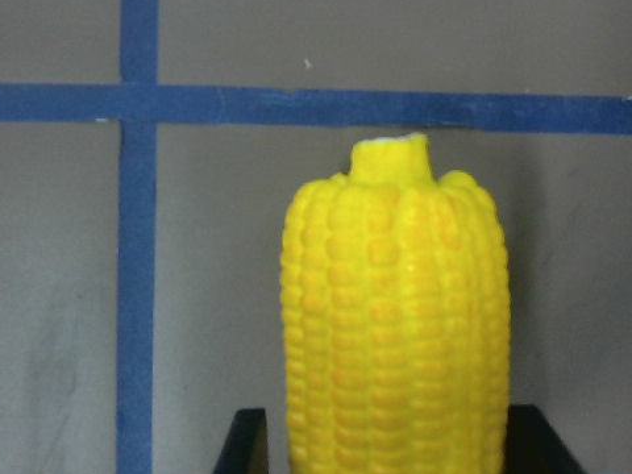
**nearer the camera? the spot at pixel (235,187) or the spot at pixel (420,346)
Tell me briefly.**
The spot at pixel (420,346).

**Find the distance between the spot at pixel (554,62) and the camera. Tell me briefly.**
About 0.155 m from the camera.

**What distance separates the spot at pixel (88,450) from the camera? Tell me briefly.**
Close to 0.173 m.

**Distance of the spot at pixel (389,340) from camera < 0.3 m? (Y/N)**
Y

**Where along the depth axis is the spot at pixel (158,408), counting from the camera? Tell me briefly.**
Somewhere near 0.171 m.

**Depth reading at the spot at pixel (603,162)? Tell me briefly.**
Its depth is about 0.157 m.

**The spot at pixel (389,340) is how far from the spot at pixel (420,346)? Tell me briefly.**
approx 0.006 m

